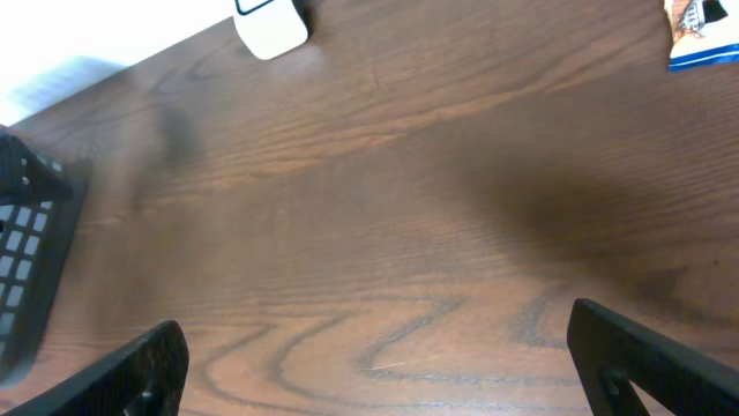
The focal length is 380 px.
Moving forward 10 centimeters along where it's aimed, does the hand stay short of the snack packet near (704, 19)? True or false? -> True.
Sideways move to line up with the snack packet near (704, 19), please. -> Right: 26.4 centimeters.
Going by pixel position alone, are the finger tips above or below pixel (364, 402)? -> Above.
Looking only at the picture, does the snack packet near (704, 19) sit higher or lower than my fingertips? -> Higher.
